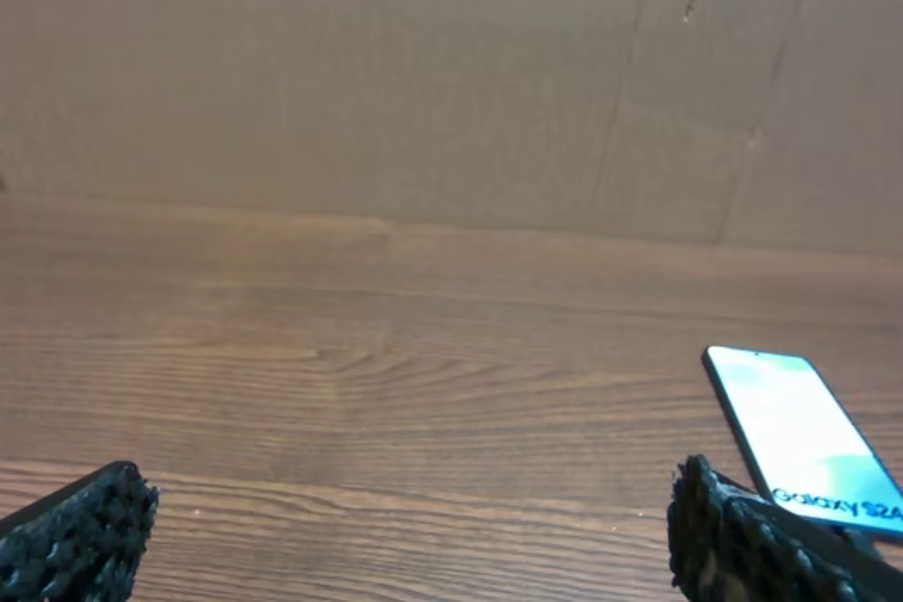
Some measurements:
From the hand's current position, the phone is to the right.
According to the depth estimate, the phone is 12.4in from the camera.
